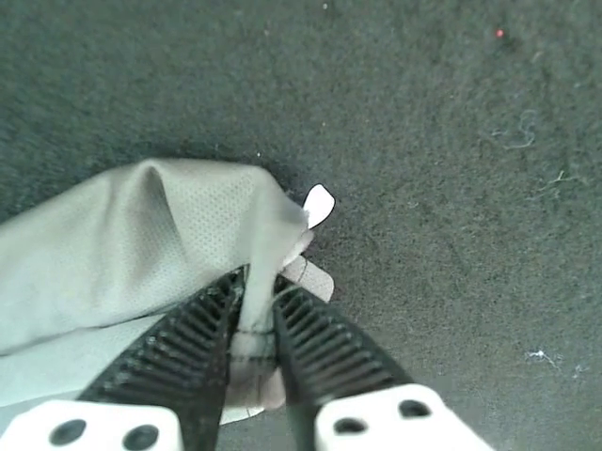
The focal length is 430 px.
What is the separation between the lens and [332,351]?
10.6cm

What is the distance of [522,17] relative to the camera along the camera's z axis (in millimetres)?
132

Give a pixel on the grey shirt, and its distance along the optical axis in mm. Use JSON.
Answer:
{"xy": [142, 245], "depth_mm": 149}

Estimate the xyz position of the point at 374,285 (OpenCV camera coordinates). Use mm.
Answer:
(34, 27, 175)

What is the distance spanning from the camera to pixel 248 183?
141 mm

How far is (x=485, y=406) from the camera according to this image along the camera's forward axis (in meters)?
0.212

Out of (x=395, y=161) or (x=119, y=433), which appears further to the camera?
(x=395, y=161)

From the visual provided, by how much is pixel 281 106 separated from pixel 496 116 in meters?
0.073

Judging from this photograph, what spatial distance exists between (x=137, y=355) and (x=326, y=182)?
3.28 inches

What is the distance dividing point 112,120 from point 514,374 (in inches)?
8.07

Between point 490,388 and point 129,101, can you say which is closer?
point 129,101

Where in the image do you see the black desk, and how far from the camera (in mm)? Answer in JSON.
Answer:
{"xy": [442, 140], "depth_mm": 148}

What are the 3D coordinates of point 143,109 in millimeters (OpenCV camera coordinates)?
(-47, -35, 136)

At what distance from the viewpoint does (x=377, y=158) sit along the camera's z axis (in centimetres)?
14.9

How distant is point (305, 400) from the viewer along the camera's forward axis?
9.4cm

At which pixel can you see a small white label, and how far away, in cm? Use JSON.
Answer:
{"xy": [318, 205], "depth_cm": 15.2}

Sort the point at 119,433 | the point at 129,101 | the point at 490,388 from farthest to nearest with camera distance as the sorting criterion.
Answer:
1. the point at 490,388
2. the point at 129,101
3. the point at 119,433

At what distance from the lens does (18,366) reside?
6.35 inches

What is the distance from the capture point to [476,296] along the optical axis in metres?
0.180

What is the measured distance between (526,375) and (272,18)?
7.65 inches
